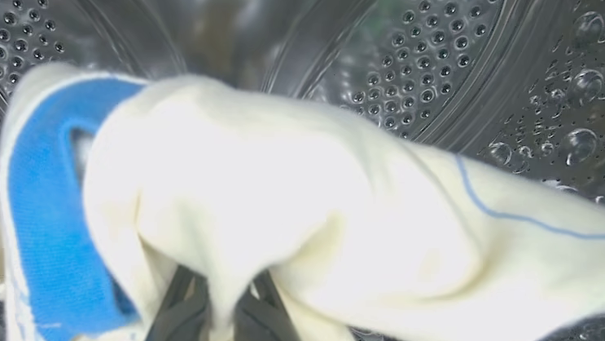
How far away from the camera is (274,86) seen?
0.347 metres

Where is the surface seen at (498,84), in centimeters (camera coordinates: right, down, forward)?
(16.2, -7.2, 37.3)

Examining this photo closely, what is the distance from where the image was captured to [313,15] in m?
0.322

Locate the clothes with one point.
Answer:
[319, 218]

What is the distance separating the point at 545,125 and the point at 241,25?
9.56 inches

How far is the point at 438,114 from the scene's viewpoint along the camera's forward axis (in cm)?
39.2

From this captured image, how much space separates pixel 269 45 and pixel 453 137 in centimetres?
19.0

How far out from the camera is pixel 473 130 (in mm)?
391

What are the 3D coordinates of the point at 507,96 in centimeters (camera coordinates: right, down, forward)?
(16.9, -6.1, 37.2)

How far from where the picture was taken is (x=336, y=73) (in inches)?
13.99

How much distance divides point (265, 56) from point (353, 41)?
7.3cm

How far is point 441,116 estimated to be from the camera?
0.393m

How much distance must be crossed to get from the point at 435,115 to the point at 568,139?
10.5 cm

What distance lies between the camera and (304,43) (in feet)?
1.097

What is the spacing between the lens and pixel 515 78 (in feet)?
1.199
